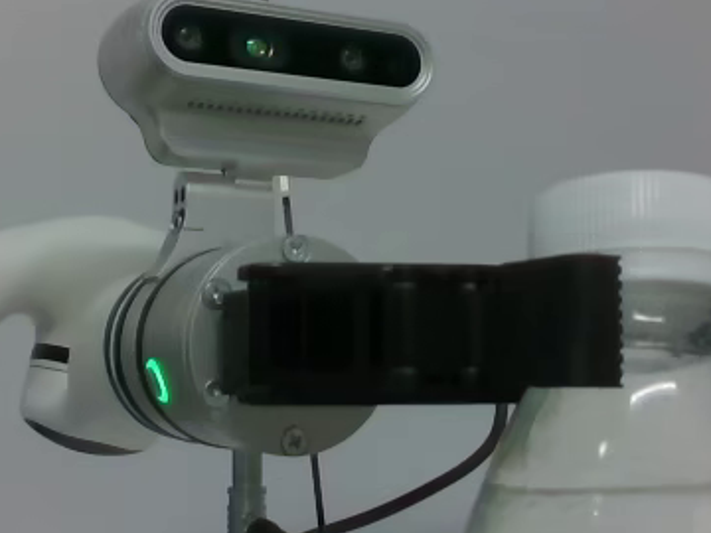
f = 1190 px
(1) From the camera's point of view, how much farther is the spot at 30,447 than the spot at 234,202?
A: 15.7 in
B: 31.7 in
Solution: A
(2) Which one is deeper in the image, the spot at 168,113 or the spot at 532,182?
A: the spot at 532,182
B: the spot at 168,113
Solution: A
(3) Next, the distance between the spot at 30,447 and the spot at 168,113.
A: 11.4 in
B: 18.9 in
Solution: B
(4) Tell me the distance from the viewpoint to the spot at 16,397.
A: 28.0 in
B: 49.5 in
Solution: A
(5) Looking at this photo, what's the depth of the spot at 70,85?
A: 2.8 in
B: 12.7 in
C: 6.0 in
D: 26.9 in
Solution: D
